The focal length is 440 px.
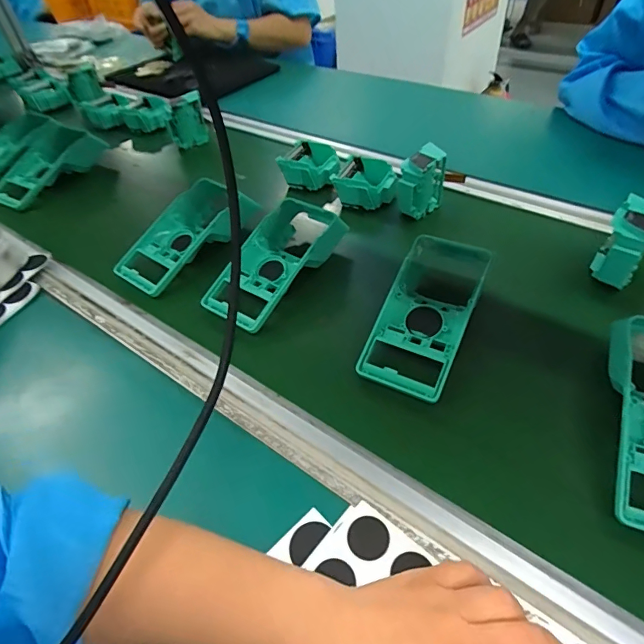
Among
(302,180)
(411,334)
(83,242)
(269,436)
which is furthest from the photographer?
(83,242)

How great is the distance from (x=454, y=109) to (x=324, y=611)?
1064 millimetres

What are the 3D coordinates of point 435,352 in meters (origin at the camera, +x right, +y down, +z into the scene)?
(0.107, 0.029, 0.409)

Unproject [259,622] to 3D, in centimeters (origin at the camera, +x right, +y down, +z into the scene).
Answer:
(-3.3, 15.8, 22.9)

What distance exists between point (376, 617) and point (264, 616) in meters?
0.062

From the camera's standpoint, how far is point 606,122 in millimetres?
703

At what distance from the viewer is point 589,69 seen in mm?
711

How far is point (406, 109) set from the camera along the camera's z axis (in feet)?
3.315

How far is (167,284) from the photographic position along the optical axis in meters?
0.519

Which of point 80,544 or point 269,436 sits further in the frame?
point 269,436

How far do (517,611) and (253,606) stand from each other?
0.146 m

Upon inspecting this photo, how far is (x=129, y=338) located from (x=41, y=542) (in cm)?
25.9

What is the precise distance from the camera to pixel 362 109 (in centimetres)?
99.5

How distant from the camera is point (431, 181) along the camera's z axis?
55.8 cm

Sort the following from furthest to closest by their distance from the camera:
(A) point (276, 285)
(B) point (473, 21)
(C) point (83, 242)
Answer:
(B) point (473, 21)
(C) point (83, 242)
(A) point (276, 285)

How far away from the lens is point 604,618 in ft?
0.908

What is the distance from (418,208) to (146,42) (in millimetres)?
968

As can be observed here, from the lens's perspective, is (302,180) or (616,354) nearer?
(616,354)

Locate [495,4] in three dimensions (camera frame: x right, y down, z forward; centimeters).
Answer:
(57.8, -106.2, 145.8)

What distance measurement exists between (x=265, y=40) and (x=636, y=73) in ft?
2.471

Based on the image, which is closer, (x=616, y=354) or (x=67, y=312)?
(x=616, y=354)

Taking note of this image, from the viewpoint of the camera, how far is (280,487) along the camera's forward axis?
1.135ft

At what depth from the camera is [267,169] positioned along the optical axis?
2.646 ft
